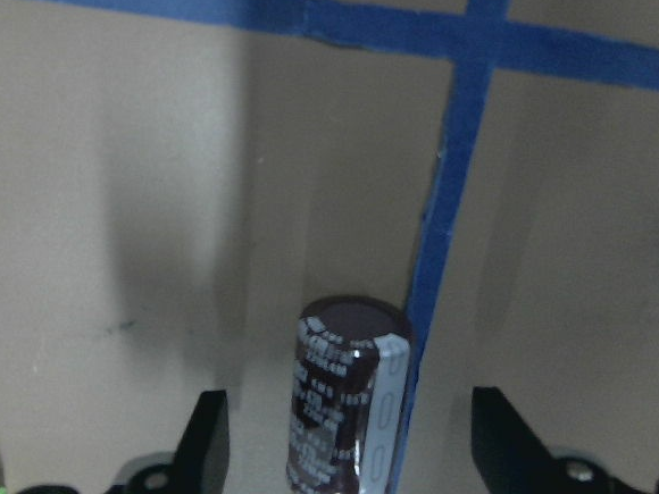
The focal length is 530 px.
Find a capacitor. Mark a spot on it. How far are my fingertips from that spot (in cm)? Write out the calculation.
Where the fingertips would meet: at (347, 411), depth ~ 16.0 cm
Capacitor: at (352, 341), depth ~ 12.9 cm
Ahead = object depth - fingertip depth = 12.9 - 16.0 = -3.1 cm
Right of the fingertips ~ -0.1 cm
Down from the fingertips ~ -2.9 cm
Total distance = sqrt(ahead**2 + right**2 + down**2) = sqrt((-3.1)**2 + (-0.1)**2 + (-2.9)**2) = 4.2 cm
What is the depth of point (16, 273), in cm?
14.9
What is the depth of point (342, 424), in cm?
13.0
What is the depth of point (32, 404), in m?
0.16
